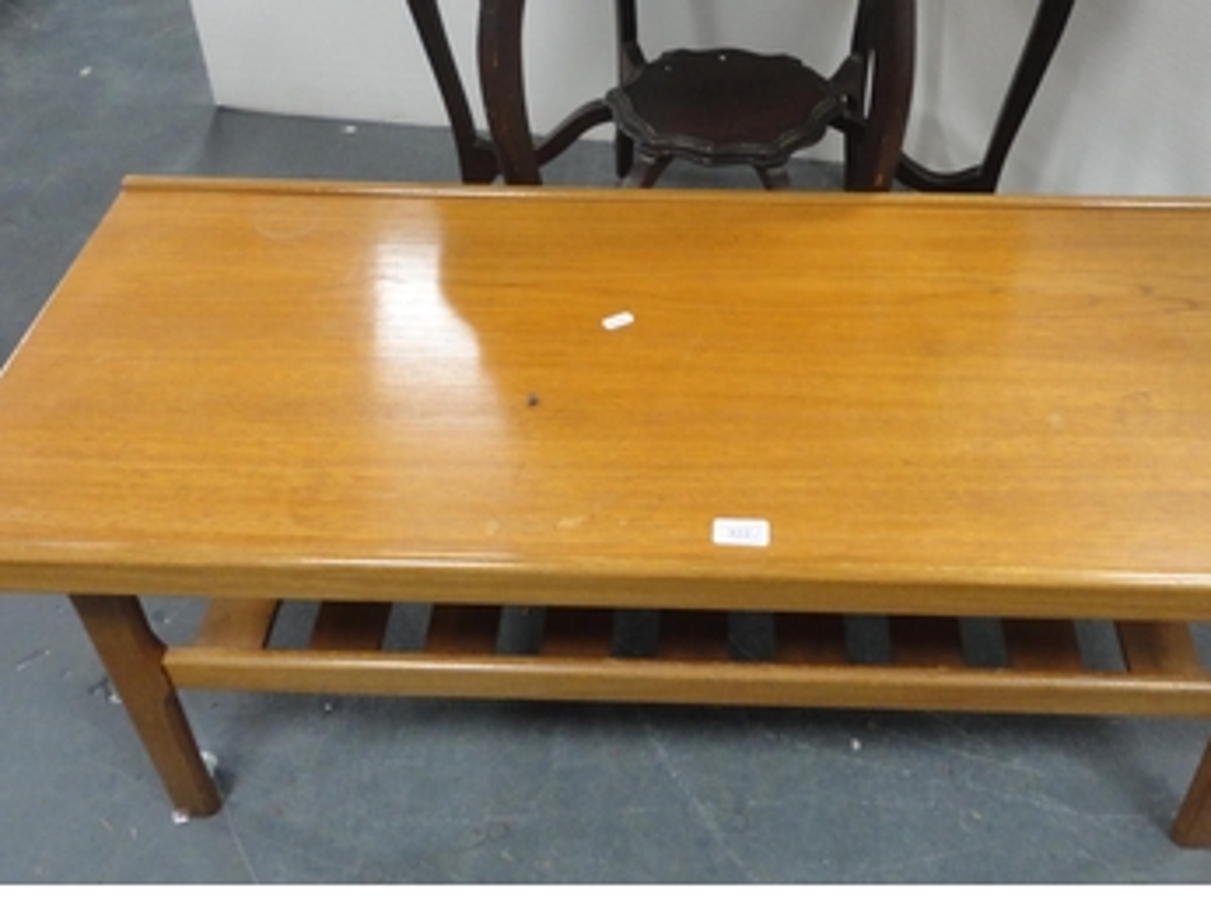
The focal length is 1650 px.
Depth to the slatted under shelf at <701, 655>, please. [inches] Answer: approximately 59.2 in
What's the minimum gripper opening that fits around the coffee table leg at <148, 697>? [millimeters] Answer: approximately 46 mm
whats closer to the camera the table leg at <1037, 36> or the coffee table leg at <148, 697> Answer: the coffee table leg
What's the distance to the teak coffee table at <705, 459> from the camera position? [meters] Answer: approximately 1.371 m
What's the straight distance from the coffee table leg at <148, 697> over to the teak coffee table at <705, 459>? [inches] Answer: approximately 21.5 in
